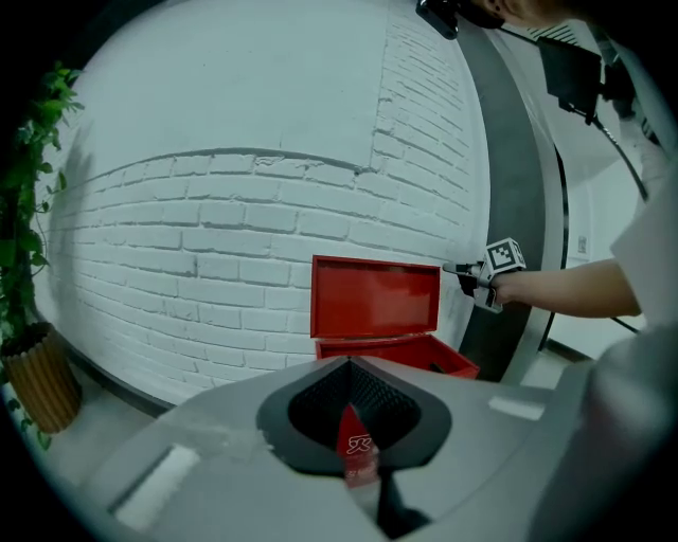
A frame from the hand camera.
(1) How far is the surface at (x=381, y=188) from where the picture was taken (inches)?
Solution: 14.3 in
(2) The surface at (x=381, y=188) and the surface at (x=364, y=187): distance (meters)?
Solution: 0.045 m
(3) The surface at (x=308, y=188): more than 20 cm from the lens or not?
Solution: Yes
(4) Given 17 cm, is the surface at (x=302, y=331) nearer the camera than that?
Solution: No
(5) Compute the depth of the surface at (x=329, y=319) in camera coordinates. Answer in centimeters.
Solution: 36.9 cm
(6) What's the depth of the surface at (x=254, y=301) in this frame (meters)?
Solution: 0.350 m
